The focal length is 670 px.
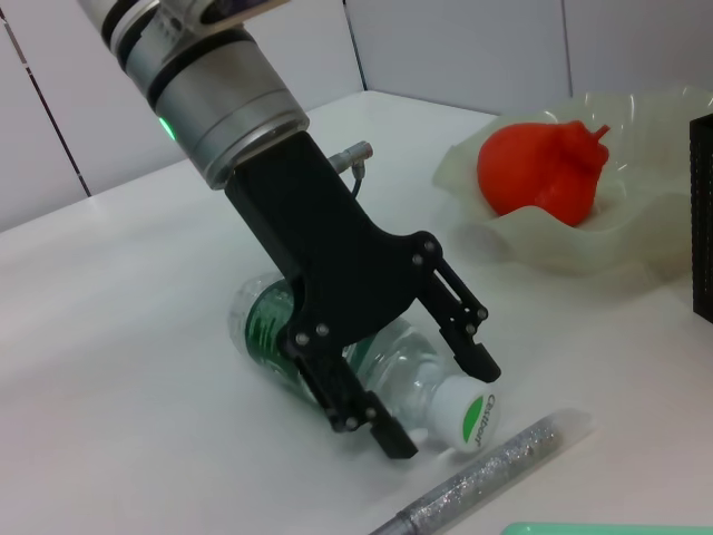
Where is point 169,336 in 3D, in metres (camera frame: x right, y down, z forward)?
(-0.140, 0.048, 0.488)

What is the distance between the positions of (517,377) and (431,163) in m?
0.34

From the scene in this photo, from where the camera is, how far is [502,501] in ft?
0.96

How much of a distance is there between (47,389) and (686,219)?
422mm

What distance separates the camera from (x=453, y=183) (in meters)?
0.48

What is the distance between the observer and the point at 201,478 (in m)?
0.35

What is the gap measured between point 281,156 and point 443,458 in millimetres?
161

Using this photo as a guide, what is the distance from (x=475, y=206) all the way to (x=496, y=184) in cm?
2.7

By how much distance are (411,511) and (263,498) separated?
3.18 inches

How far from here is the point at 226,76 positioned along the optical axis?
27.2 centimetres

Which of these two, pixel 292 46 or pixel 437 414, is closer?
pixel 437 414

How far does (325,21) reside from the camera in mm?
909

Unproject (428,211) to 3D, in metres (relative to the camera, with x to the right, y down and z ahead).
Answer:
(0.054, -0.049, 0.568)

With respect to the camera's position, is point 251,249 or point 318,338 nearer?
point 318,338

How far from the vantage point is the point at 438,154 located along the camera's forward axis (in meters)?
0.68

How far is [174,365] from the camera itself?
454 millimetres

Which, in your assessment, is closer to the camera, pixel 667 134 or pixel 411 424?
pixel 411 424

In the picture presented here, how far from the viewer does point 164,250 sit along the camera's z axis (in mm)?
631

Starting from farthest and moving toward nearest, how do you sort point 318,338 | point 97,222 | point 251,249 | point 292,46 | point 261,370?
point 292,46 > point 97,222 > point 251,249 > point 261,370 > point 318,338

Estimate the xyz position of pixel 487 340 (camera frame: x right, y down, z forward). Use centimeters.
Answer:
(7.2, 4.2, 39.4)

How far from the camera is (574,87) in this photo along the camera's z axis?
61.3 centimetres

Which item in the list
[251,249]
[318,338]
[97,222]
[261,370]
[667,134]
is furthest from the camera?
[97,222]

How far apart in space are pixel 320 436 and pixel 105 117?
0.61 metres
